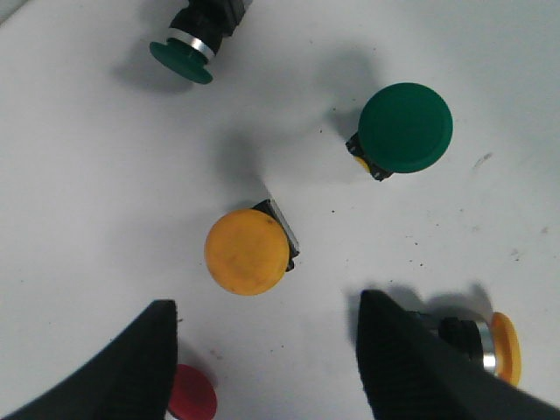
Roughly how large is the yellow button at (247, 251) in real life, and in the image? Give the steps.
Real size ~ 3.8 cm
Endpoints: (247, 209), (247, 295)
Size in pixels = 295 - 209 = 86 px
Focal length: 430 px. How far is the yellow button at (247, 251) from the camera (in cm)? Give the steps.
Distance = focal length * real size / size in pixels = 430 * 3.8 / 86 = 19.0 cm
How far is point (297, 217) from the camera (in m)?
0.264
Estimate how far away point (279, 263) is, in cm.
18.9
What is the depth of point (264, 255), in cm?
18.8
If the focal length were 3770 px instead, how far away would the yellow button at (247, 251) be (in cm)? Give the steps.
Distance = focal length * real size / size in pixels = 3770 * 3.8 / 86 = 166.6 cm
